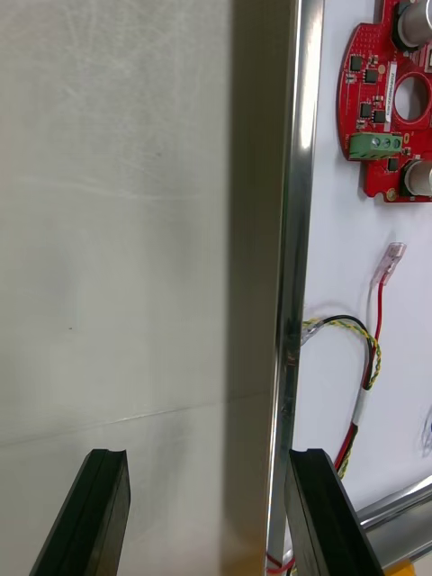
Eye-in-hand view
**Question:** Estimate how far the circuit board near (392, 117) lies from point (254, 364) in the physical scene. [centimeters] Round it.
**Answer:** 13 centimeters or so.

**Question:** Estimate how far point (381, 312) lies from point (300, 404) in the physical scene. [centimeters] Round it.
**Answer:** 7 centimeters or so.

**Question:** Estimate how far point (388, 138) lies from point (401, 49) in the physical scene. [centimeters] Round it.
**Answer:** 4 centimeters or so.

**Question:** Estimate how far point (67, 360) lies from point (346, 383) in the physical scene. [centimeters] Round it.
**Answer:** 15 centimeters or so.

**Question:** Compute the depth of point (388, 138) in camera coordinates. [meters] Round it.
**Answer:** About 0.16 meters.

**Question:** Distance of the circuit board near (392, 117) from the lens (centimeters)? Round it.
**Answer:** I'd say 16 centimeters.

